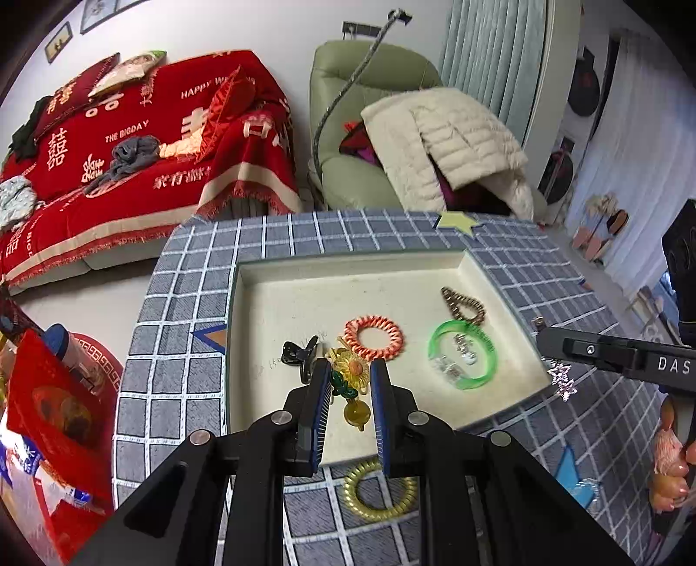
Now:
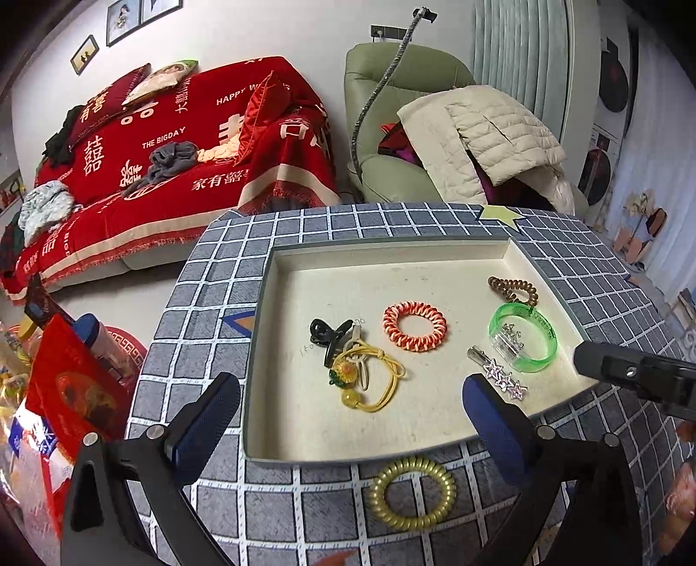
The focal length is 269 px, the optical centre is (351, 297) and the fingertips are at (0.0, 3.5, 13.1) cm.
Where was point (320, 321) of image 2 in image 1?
[291, 344]
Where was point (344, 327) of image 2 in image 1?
[311, 345]
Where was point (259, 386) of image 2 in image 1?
[235, 399]
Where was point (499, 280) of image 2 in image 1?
[451, 292]
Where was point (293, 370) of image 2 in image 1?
[264, 382]
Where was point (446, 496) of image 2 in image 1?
[408, 490]
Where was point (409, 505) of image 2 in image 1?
[377, 499]
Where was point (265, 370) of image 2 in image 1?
[238, 384]
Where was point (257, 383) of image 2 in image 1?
[233, 396]
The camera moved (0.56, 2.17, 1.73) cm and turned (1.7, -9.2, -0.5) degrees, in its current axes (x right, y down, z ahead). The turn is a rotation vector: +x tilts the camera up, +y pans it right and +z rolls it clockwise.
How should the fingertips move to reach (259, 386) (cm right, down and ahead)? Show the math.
Match in image 1: (235, 399)
Lens distortion: too large to triangulate
Estimated depth: about 17.9 cm
Right of the camera: about -6.6 cm
Down from the camera: about 6.4 cm
Offset = (right, down, depth) - fingertips = (-6.6, 6.4, 17.9) - (0.0, 3.5, 13.1) = (-6.6, 2.9, 4.8) cm
Between the fingers? no
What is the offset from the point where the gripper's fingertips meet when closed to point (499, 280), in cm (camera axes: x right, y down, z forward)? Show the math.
Match in image 1: (451, 292)
Lens distortion: too large to triangulate
Estimated depth: about 25.9 cm
Right of the camera: about 16.0 cm
Down from the camera: about -1.9 cm
Offset = (right, down, depth) - fingertips = (16.0, -1.9, 25.9) - (0.0, 3.5, 13.1) = (16.0, -5.4, 12.8) cm
Between the fingers? no
